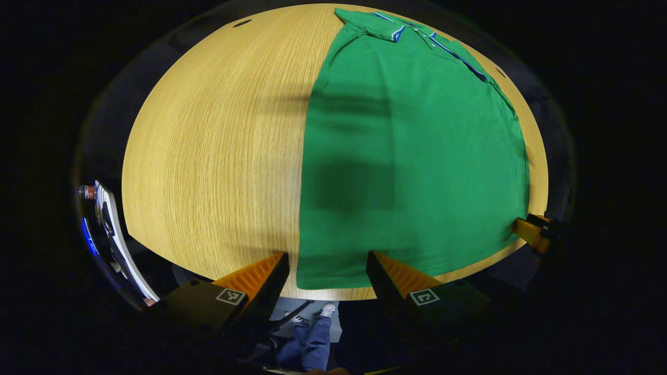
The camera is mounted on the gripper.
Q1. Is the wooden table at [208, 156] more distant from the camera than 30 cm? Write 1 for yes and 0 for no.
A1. 0

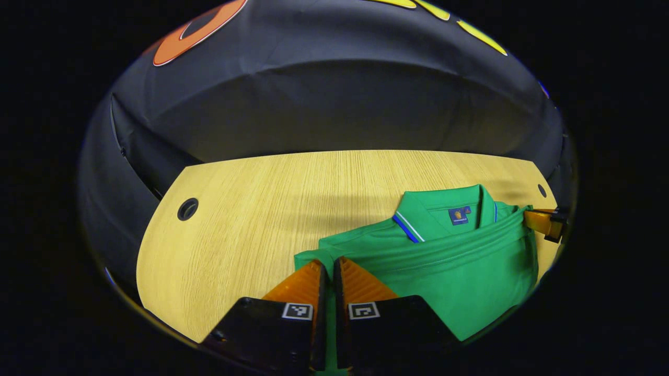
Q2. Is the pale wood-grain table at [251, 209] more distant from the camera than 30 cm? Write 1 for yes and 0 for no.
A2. 0

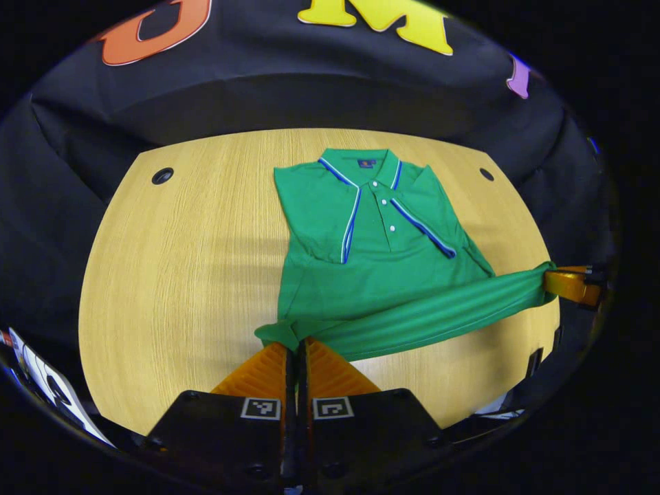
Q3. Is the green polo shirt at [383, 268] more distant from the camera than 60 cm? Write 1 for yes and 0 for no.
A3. 0

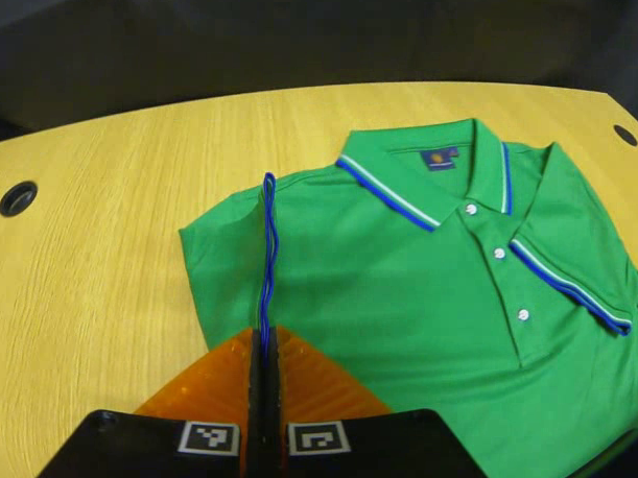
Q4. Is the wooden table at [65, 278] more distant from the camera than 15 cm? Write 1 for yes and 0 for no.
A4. 1

